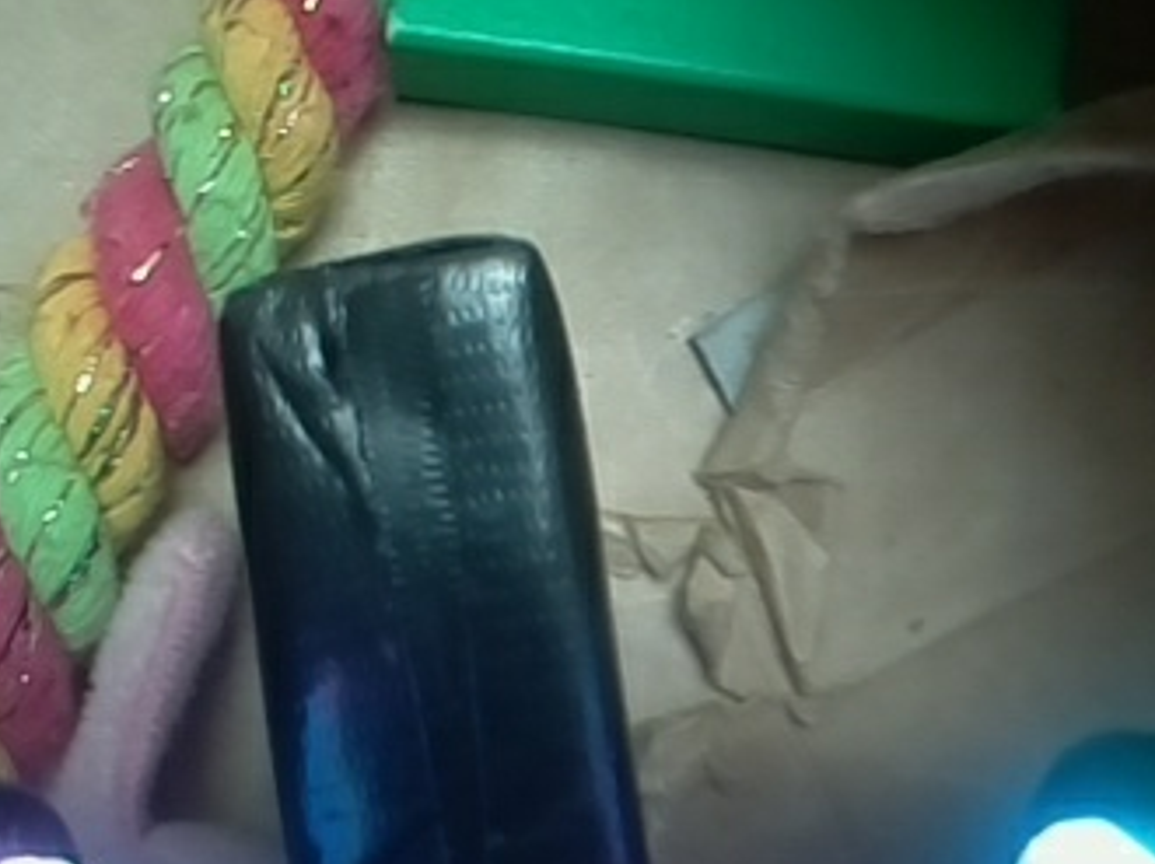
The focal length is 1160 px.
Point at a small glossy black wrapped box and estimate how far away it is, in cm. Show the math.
Location: (442, 610)
Edges: (262, 643), (605, 597)
Span in the image = sqrt((605 - 262)**2 + (643 - 597)**2) = 346 px
Physical span ~ 2.1 cm
Depth = focal length * physical span / span in the image = 1160 * 2.1 / 346 = 7.0 cm
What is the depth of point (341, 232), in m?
0.109
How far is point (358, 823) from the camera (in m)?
0.070
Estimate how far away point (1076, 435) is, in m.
0.115
